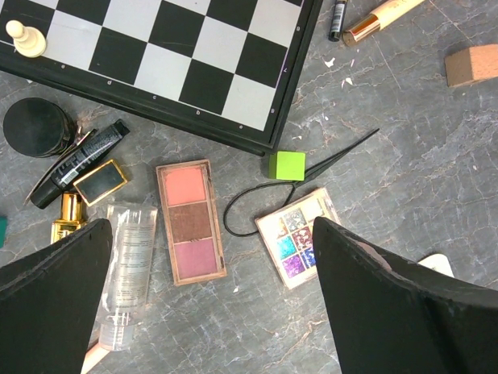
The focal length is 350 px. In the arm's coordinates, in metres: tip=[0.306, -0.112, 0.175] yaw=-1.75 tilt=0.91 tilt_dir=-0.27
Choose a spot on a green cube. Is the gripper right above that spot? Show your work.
Green cube: pixel (287, 165)
Where the gripper would land: (192, 206)
Error right in the image ~ 0.080 m
Error up in the image ~ 0.034 m
Image right, in the arm's axes = (cos(yaw), sin(yaw)) = (cos(-1.75), sin(-1.75)) = (-0.178, -0.984)
Image up, in the arm's axes = (-sin(yaw), cos(yaw)) = (0.984, -0.178)
Move = error right * image right + error up * image up = 0.080 * (-0.178, -0.984) + 0.034 * (0.984, -0.178) = (0.019, -0.085) m
Goal = tip + move = (0.306, -0.112) + (0.019, -0.085) = (0.325, -0.197) m
Length of the move = sqrt(0.019**2 + (-0.085)**2) = 0.087 m
Lined up (within 0.02 m)? 0.087 >= 0.02, so no
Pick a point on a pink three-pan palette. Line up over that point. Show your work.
Pink three-pan palette: pixel (190, 221)
Where the gripper would land: (192, 206)
Error right in the image ~ -0.002 m
Error up in the image ~ -0.014 m
Image right, in the arm's axes = (cos(yaw), sin(yaw)) = (cos(-1.75), sin(-1.75)) = (-0.178, -0.984)
Image up, in the arm's axes = (-sin(yaw), cos(yaw)) = (0.984, -0.178)
Move = error right * image right + error up * image up = -0.002 * (-0.178, -0.984) + (-0.014) * (0.984, -0.178) = (-0.013, 0.004) m
Goal = tip + move = (0.306, -0.112) + (-0.013, 0.004) = (0.293, -0.108) m
Length of the move = sqrt((-0.013)**2 + 0.004**2) = 0.014 m
Lined up before the move (within 0.02 m)? 0.014 < 0.02, so yes
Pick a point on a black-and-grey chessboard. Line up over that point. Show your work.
Black-and-grey chessboard: pixel (134, 43)
Where the gripper would land: (192, 206)
Error right in the image ~ -0.045 m
Error up in the image ~ 0.126 m
Image right, in the arm's axes = (cos(yaw), sin(yaw)) = (cos(-1.75), sin(-1.75)) = (-0.178, -0.984)
Image up, in the arm's axes = (-sin(yaw), cos(yaw)) = (0.984, -0.178)
Move = error right * image right + error up * image up = -0.045 * (-0.178, -0.984) + 0.126 * (0.984, -0.178) = (0.132, 0.022) m
Goal = tip + move = (0.306, -0.112) + (0.132, 0.022) = (0.438, -0.090) m
Length of the move = sqrt(0.132**2 + 0.022**2) = 0.134 m
Lined up before the move (within 0.02 m)? 0.134 >= 0.02, so no
